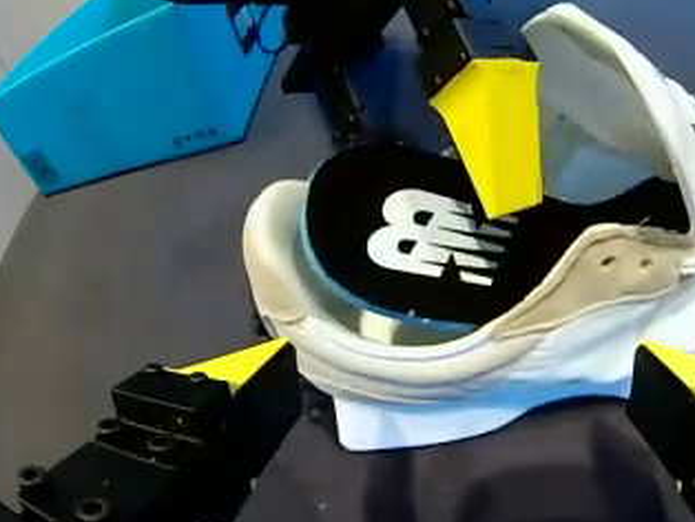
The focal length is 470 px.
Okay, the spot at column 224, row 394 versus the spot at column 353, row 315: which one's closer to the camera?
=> the spot at column 224, row 394
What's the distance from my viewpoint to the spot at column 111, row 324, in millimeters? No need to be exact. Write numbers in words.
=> three hundred twenty-one millimetres
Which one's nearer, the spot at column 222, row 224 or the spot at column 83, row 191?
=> the spot at column 222, row 224
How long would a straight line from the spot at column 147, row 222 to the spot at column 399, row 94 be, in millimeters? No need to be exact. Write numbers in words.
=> two hundred forty-six millimetres
